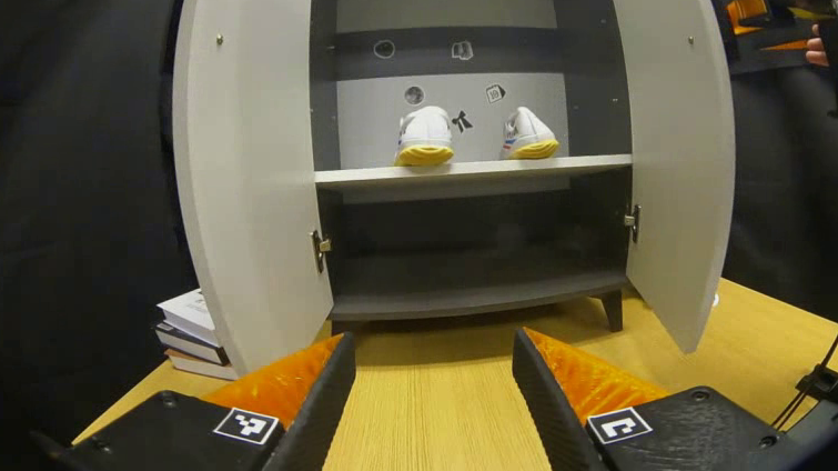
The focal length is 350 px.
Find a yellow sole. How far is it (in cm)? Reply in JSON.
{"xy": [420, 154], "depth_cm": 42.1}
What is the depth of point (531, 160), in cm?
46.8
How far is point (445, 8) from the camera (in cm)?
66.2
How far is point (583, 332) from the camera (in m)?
0.524
